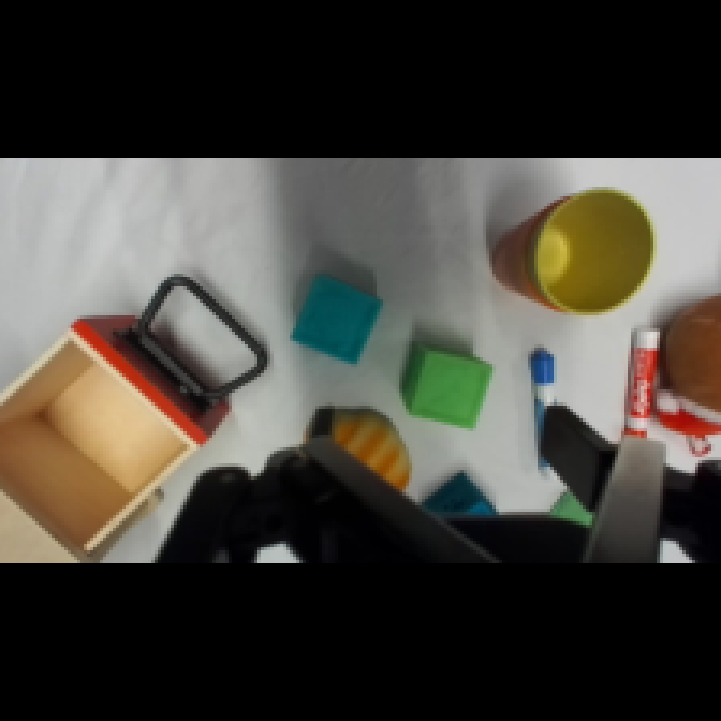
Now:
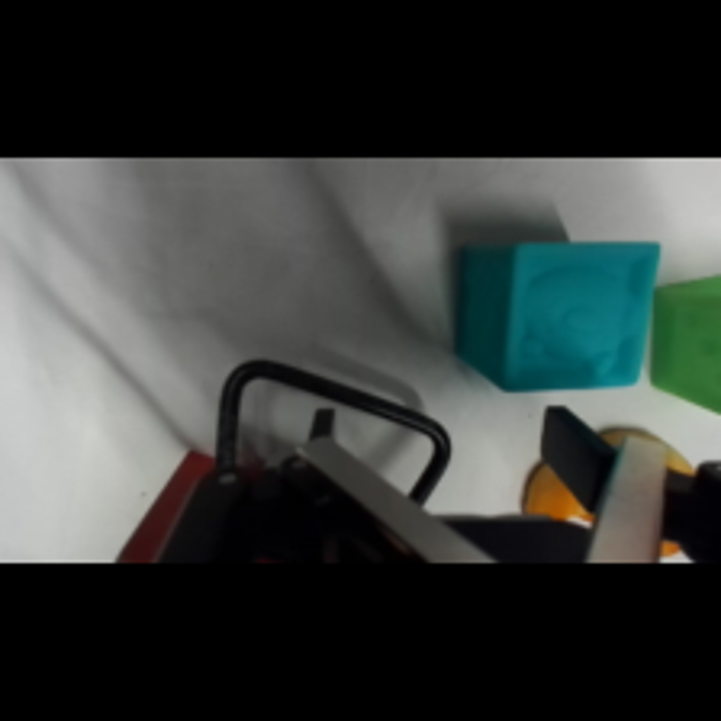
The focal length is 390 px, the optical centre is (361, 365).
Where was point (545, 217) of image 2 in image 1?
[366, 277]
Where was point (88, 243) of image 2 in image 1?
[132, 188]
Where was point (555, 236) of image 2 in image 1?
[369, 289]
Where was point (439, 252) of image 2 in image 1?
[306, 270]
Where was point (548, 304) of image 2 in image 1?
[324, 306]
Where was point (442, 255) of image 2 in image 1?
[307, 273]
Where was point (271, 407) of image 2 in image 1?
[186, 311]
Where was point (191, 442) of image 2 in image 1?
[134, 310]
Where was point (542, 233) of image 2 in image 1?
[362, 284]
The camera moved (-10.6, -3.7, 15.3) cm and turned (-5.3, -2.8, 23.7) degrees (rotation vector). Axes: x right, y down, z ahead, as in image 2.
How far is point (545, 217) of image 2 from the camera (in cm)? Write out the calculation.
Same point in image 1: (366, 277)
Lens distortion: small
With the camera's turn undone = (366, 277) rotated by (5.3, 2.8, -23.7) degrees = (341, 241)
Parallax in x = 341 - 545 = -204 px
Pixels from centre = 341 - 361 = -20 px
Depth = (focal length × move right - pixels from centre × move ahead) / parallax = (390 × (-10.6) - (-20) × 15.3) / (-204) = (-4134 - (-306)) / (-204) = -3828 / (-204) = 18.8 cm
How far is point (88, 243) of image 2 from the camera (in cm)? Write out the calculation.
Same point in image 1: (132, 188)
Lens distortion: small
With the camera's turn undone = (132, 188) rotated by (5.3, 2.8, -23.7) degrees = (91, 256)
Parallax in y = 256 - 243 = 13 px
Pixels from centre = 256 - 365 = -109 px
Depth = (focal length × move down - pixels from centre × move ahead) / parallax = (390 × (-3.7) - (-109) × 15.3) / 13 = (-1443 - (-1667.7)) / 13 = 224.7 / 13 = 17.3 cm
